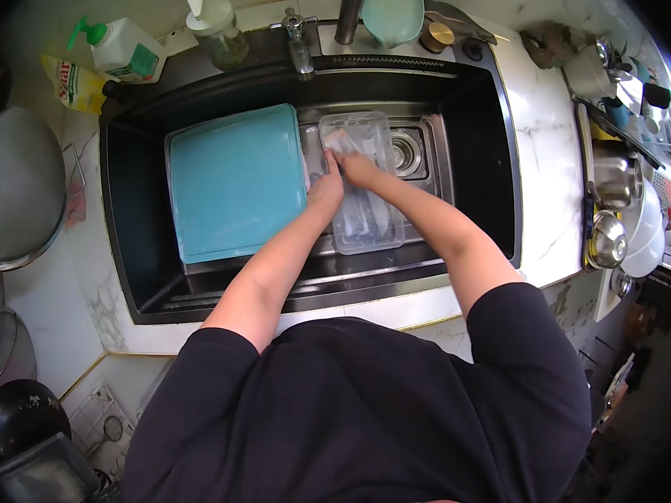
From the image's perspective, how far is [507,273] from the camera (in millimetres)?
225

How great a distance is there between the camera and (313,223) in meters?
0.394

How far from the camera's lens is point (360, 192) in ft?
1.819

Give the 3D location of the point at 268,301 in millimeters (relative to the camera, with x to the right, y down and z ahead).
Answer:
(-75, 56, 279)

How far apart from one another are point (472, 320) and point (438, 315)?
0.629 ft

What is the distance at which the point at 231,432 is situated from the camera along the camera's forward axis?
0.128m

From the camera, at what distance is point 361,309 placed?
15.24 inches

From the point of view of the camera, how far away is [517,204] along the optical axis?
38.7cm

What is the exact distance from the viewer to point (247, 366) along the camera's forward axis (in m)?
0.198

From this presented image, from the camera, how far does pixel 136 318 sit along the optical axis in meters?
0.357

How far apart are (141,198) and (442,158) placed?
0.725 meters

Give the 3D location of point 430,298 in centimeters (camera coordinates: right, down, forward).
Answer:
(15.8, 7.6, 40.1)

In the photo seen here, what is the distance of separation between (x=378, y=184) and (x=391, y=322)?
0.236m

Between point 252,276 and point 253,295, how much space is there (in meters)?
0.026

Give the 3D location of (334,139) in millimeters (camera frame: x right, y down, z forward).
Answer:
(-1, -241, 518)

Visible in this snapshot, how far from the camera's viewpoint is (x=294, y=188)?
48.3 centimetres

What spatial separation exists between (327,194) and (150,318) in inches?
15.51
